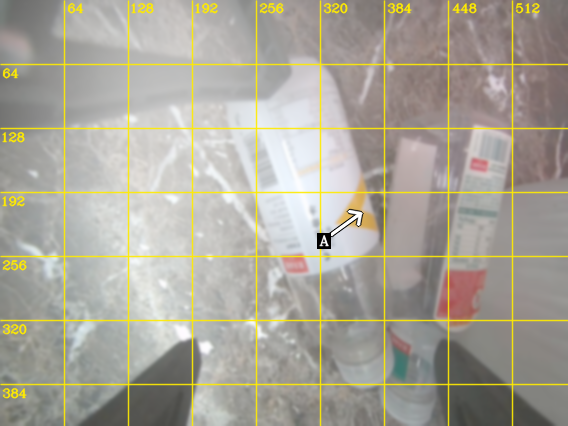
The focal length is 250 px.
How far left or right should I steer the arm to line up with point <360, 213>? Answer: 2.7 cm to the right
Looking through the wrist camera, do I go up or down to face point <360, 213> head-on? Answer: up
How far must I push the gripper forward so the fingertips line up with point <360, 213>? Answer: 5.7 cm
